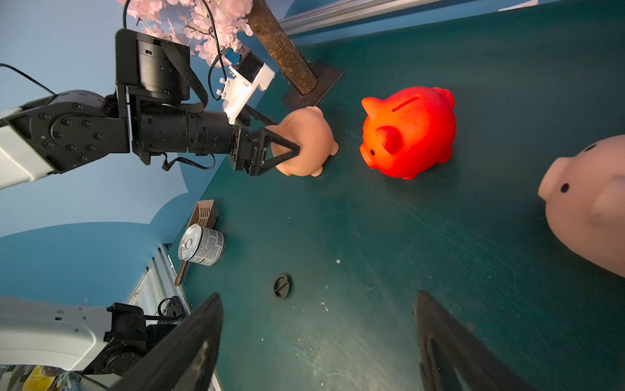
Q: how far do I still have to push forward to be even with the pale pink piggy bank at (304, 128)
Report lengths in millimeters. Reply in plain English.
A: Still 322 mm.
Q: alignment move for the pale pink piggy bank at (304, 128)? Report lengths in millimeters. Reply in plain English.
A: Go 14 mm left and 2 mm up.
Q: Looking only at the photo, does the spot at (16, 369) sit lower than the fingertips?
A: Yes.
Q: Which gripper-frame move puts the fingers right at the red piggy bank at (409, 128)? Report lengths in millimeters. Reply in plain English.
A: 113 mm right, 30 mm up and 199 mm forward from the fingertips.
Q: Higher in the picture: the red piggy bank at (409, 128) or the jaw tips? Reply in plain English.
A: The red piggy bank at (409, 128) is higher in the picture.
